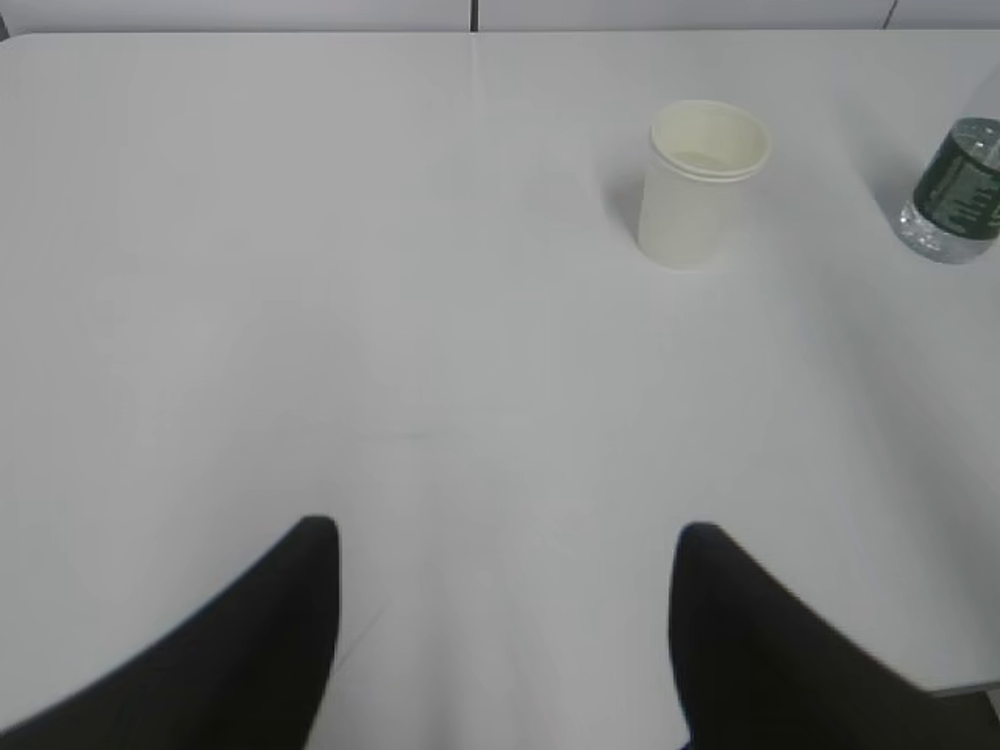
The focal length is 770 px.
Query: To blur out the cup for privacy, which half of the image can stay sharp, left or right? Return JSON.
Result: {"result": "left"}
Query: Would 'it's to the right of the cup' be a correct hint for locating the bottle at <949, 222> in this photo? Return JSON.
Result: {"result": "yes"}
